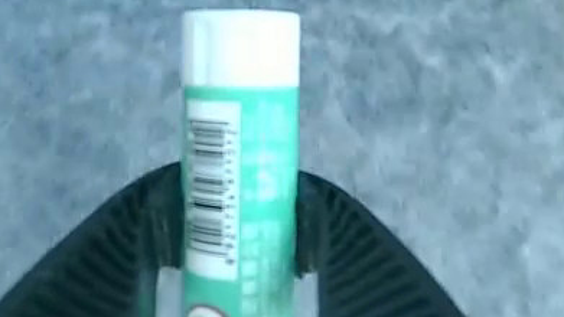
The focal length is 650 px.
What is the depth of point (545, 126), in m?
0.174
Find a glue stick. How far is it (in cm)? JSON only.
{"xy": [238, 149], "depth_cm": 11.3}
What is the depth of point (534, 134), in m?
0.174
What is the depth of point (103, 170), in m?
0.178
